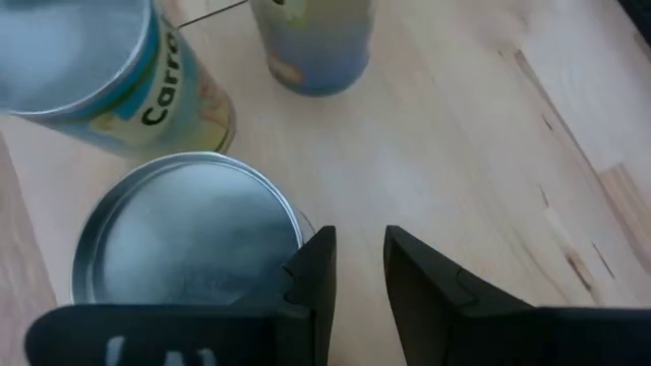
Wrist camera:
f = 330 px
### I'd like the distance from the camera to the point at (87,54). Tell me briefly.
Approximately 0.113 meters.

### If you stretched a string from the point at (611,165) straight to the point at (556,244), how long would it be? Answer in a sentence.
I get 0.077 meters.

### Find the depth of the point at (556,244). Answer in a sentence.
The depth is 0.238 meters.

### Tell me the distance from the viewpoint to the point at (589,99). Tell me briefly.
Approximately 0.258 meters.

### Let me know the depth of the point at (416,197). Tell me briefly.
Maybe 0.241 meters.

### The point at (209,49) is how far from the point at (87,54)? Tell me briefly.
roughly 0.152 meters

